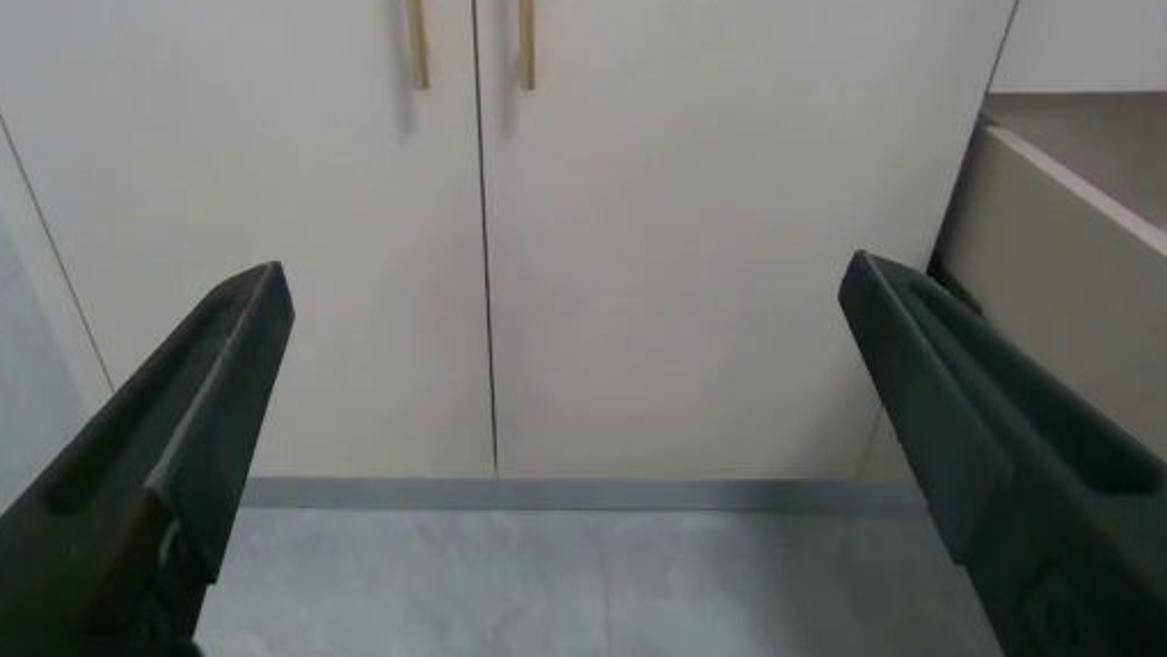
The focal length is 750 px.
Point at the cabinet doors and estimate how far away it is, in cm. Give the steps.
Pixel: (463, 122)
Edge pixels: (32, 193), (478, 172)
Size in pixels = sqrt((478 - 32)^2 + (193 - 172)^2) = 446 px
True size ≈ 39.4 cm
Distance from the camera = focal length * true size / size in pixels = 750 * 39.4 / 446 = 66.3 cm
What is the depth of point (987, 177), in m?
0.62
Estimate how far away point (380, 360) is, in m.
0.77
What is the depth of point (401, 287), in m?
0.71
